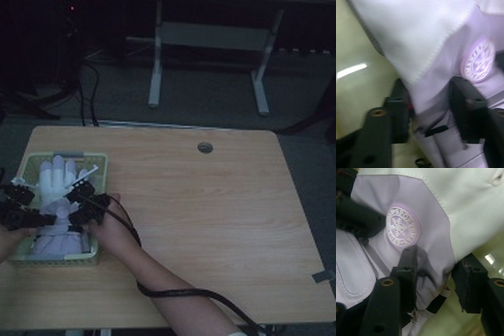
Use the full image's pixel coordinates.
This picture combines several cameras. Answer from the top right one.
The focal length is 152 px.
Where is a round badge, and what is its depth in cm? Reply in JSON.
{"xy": [477, 60], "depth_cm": 8.3}
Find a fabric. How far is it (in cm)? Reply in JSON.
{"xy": [433, 87], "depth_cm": 8.5}
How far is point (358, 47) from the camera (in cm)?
16.5
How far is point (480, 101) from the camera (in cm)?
6.8
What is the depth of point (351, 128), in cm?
14.8
